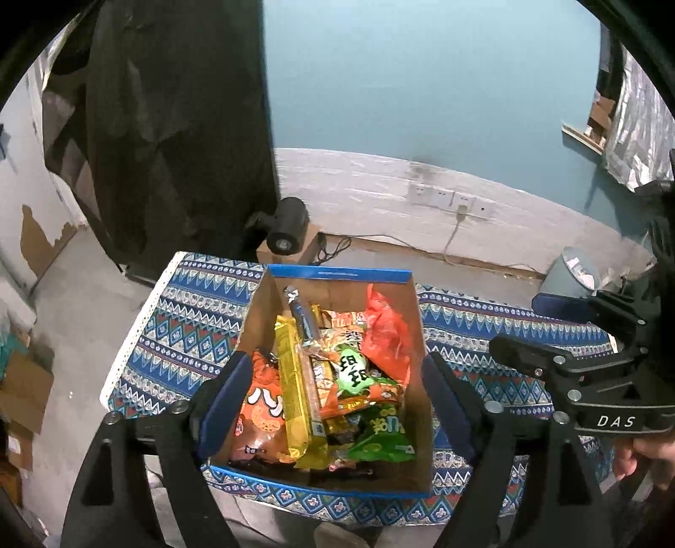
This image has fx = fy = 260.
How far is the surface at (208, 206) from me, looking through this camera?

59.8 cm

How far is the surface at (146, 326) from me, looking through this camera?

41.9 cm

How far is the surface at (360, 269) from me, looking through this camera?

38.0 cm

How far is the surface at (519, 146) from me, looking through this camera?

61.2 cm

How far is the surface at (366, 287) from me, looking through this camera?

40.6 cm

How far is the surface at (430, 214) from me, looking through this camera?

92.5 cm

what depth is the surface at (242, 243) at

82.8 cm

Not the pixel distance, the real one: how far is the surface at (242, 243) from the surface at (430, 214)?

69.7 cm

